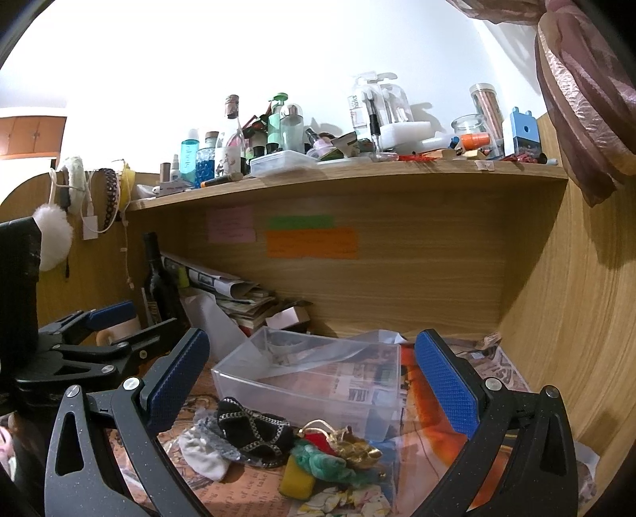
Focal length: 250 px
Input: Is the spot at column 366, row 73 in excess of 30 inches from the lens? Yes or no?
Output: No.
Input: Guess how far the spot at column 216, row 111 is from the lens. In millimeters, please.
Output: 543
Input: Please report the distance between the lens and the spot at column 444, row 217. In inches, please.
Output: 16.3
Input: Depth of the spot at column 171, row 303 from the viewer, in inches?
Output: 16.2
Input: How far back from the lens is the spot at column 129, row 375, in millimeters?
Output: 83
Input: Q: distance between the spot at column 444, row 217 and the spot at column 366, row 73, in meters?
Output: 0.319
